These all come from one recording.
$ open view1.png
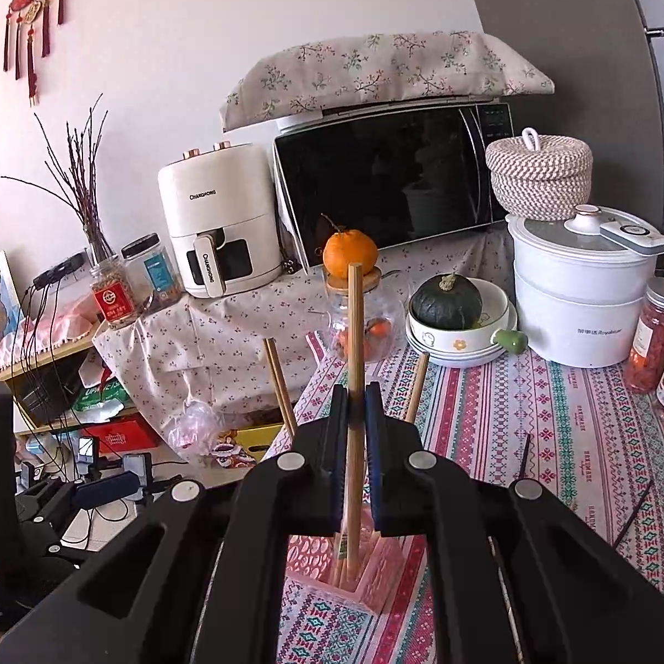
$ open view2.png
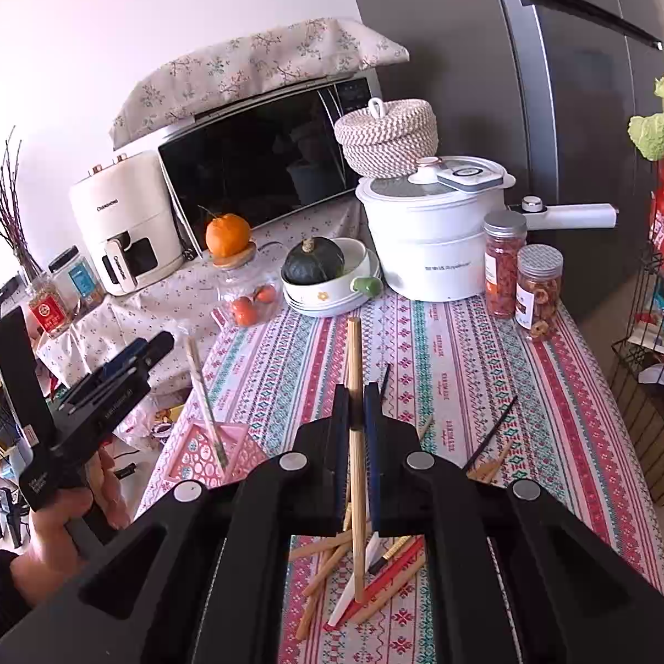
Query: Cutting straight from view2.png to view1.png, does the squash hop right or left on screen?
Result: right
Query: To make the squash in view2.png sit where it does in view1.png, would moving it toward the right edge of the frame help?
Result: yes
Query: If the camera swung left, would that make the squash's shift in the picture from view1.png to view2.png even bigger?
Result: no
